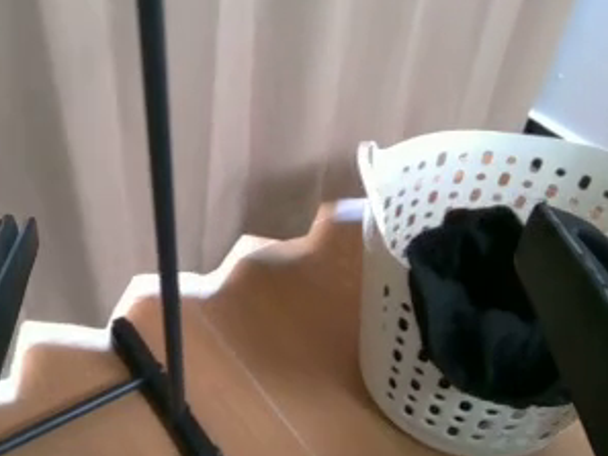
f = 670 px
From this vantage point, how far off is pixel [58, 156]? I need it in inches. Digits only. 31.6
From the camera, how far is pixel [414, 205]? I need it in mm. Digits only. 1031
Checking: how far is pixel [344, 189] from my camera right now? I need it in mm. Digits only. 1277
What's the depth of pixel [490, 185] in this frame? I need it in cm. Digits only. 104.5
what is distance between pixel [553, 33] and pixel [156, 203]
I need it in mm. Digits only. 959
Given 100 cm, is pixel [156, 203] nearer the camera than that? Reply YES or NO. YES.
